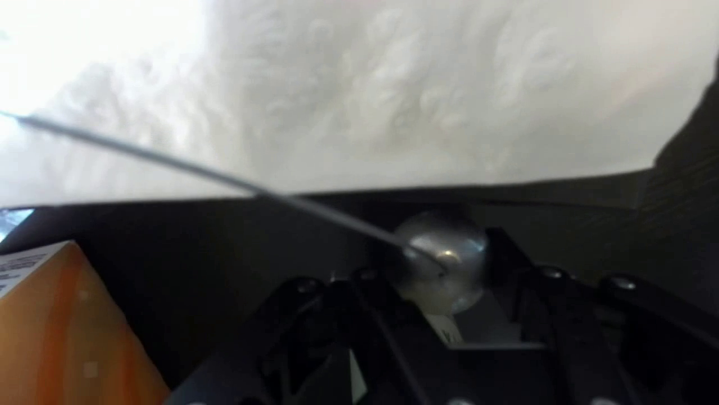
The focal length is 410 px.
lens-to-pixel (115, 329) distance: 18cm
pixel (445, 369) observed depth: 8cm
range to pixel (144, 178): 8cm
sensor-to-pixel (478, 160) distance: 8cm
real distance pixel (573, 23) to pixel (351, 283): 9cm
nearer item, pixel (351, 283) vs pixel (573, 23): Pixel (573, 23)
